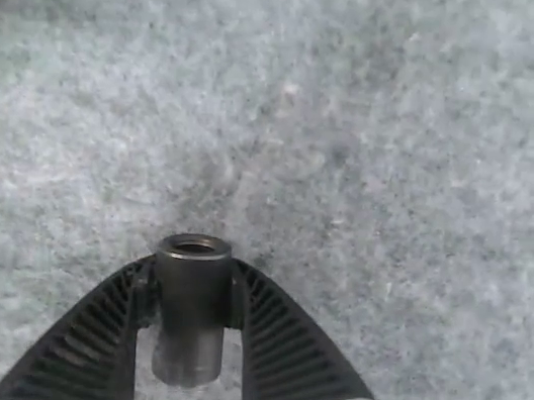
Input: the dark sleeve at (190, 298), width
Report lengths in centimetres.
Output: 1.9 cm wide.
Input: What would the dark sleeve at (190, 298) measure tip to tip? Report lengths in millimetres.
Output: About 38 mm, I think.
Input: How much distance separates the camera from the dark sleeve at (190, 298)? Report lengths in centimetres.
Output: 11.1 cm.
